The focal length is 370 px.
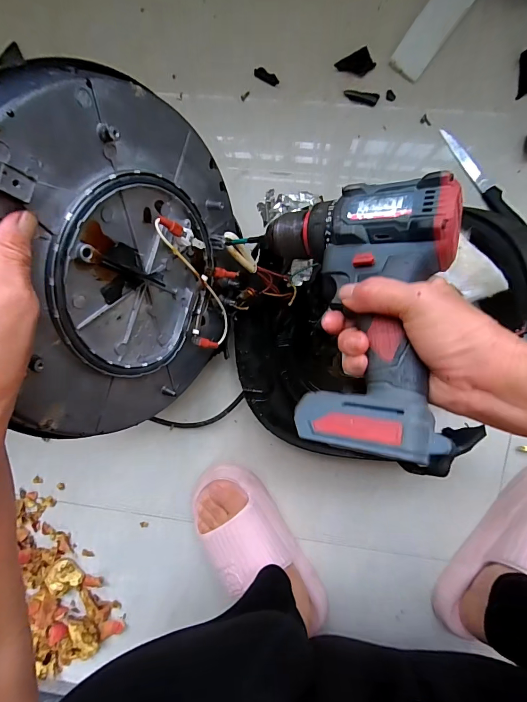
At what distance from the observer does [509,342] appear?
190 millimetres

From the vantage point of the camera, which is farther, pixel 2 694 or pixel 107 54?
pixel 107 54

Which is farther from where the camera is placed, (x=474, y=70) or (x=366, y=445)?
(x=474, y=70)

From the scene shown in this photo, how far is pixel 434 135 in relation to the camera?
0.44 meters

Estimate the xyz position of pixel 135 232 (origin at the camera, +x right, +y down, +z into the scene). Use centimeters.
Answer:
(-9.7, -9.0, 27.7)

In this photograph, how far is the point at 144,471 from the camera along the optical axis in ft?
1.79

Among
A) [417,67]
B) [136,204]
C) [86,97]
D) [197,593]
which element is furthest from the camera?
[197,593]

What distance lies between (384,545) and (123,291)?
0.51 metres

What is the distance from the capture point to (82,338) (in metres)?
0.26

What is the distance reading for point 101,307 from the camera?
269 mm

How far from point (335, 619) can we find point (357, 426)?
1.573 ft

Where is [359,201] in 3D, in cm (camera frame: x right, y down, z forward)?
(6.7, -10.4, 25.5)

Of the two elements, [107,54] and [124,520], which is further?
[124,520]

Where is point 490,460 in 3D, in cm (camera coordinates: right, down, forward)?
(30.7, 14.8, 49.5)

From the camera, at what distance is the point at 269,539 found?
47.8 centimetres

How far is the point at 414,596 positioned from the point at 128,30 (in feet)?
2.81

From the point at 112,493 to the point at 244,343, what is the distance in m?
0.32

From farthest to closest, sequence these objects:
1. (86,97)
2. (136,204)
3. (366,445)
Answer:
(136,204) → (86,97) → (366,445)

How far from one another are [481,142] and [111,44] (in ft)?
1.56

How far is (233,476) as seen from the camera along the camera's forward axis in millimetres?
495

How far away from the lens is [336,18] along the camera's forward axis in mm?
430

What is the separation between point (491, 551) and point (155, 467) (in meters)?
0.47

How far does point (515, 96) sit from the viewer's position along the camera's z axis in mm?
430
